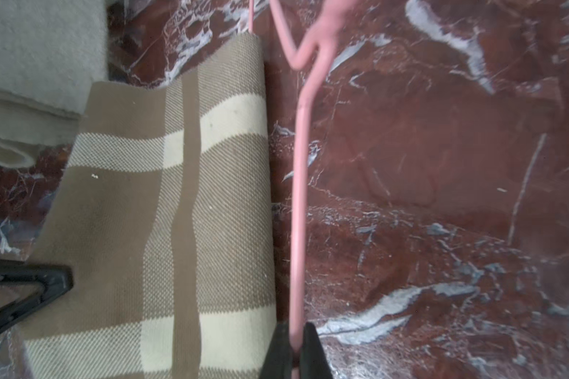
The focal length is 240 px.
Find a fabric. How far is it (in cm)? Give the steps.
Location: (153, 341)
Edges: (42, 230), (270, 224)
Span in pixels = √((270 − 42)² + (230 − 224)²) = 228 px
Actual span ≈ 17.0 cm
Distance = focal length × actual span / span in pixels = 240 × 17.0 / 228 = 17.9 cm
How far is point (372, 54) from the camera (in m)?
0.183
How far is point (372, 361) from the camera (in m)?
0.152
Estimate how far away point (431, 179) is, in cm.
15.5
